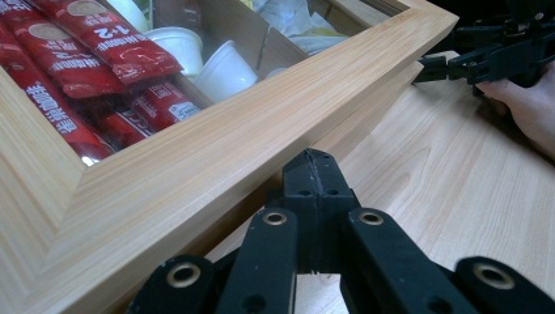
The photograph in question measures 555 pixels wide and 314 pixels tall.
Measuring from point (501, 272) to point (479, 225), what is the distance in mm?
215

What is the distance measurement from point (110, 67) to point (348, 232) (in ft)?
0.36

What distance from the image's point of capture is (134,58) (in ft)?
0.38

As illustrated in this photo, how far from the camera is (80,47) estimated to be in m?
0.12

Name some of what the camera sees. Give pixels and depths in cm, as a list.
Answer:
- box (262,131): 8.4 cm

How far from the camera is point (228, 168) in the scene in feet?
0.24

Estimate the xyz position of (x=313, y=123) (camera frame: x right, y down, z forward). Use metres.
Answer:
(0.011, -0.011, 0.090)

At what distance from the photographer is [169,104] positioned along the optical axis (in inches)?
4.69

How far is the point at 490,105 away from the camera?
0.35m

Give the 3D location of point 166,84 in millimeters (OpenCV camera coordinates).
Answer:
(-49, -32, 125)

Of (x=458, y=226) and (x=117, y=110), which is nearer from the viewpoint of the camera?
(x=117, y=110)

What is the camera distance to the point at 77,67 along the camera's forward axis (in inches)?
4.32

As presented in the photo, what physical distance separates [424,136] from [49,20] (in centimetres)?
29.0

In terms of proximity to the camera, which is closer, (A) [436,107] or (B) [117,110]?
(B) [117,110]

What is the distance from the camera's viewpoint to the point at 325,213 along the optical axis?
0.08 m

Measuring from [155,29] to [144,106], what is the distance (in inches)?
2.89

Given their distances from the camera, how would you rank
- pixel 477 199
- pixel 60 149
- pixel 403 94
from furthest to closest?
1. pixel 403 94
2. pixel 477 199
3. pixel 60 149

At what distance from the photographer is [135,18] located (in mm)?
166
